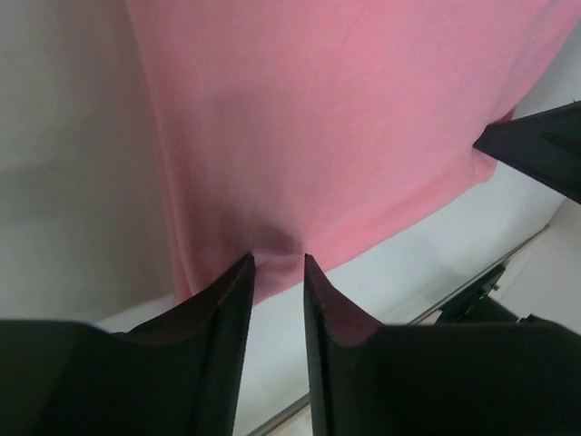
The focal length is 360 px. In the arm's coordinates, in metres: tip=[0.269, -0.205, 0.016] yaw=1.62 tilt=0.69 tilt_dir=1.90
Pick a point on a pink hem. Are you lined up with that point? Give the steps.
Pink hem: pixel (345, 118)
Where the gripper would land if it went straight down: (269, 254)
Offset right in the picture ≈ 0.037 m
Offset up in the picture ≈ 0.051 m
Picture right, in the arm's axes = (cos(yaw), sin(yaw)) = (cos(1.62), sin(1.62)) = (-0.049, 0.999)
Picture up, in the arm's axes = (-sin(yaw), cos(yaw)) = (-0.999, -0.049)
Move = offset right × picture right + offset up × picture up = 0.037 × (-0.049, 0.999) + 0.051 × (-0.999, -0.049) = (-0.053, 0.034) m
Target = tip + move = (0.269, -0.205) + (-0.053, 0.034) = (0.216, -0.171) m
Length of the move = √((-0.053)² + 0.034²) = 0.063 m
Lined up (within 0.02 m)? 0.063 ≥ 0.02, so no
